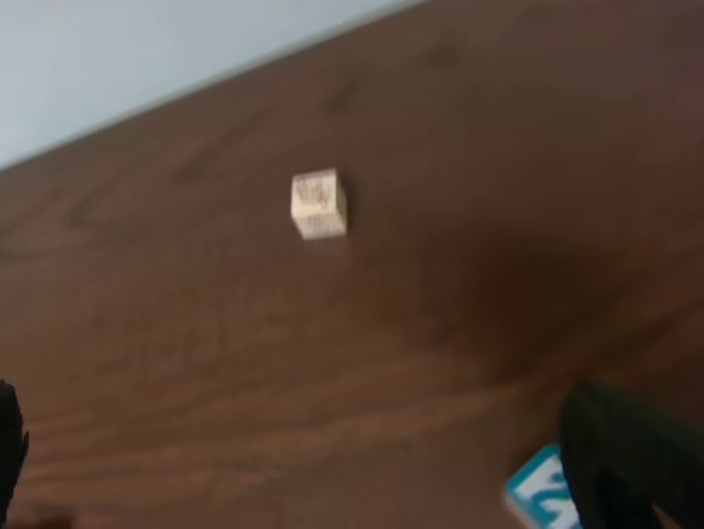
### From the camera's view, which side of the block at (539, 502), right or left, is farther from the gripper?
right

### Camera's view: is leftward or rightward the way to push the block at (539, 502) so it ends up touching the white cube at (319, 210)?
leftward

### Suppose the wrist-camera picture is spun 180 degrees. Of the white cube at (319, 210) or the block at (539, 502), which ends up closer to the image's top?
the block

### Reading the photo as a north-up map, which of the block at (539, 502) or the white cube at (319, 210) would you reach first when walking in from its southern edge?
the block

